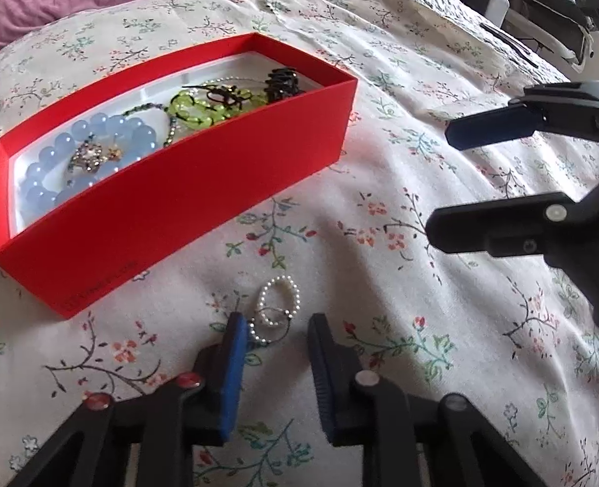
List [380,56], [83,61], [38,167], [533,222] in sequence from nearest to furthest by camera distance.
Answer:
[533,222] < [38,167] < [83,61] < [380,56]

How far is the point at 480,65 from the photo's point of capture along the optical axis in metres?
0.302

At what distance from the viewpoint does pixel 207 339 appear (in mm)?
112

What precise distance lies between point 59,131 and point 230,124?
0.105m

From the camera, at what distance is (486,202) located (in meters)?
0.086

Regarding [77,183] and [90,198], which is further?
[77,183]

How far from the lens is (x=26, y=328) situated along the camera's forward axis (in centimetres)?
9.4

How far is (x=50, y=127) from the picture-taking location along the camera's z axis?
113mm

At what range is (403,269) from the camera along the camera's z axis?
13.7 centimetres

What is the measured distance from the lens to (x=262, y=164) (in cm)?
13.3

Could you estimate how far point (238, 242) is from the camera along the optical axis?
13.7cm

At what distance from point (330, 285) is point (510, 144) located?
0.236m

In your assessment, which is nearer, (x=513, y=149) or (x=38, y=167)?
(x=38, y=167)

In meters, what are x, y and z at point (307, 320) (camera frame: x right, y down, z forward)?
(0.003, 0.031, 0.121)

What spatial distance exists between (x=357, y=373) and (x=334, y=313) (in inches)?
1.57

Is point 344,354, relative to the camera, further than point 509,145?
No

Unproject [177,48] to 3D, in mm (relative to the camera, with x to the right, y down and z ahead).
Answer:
(-119, -201, 242)

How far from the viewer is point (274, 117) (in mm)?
117

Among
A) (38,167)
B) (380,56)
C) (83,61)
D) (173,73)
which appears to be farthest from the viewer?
(380,56)

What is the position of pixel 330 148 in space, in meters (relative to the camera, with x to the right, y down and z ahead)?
(0.018, -0.053, 0.163)

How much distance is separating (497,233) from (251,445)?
11.2 cm

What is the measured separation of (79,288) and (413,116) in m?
0.266

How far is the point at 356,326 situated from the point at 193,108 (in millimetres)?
122
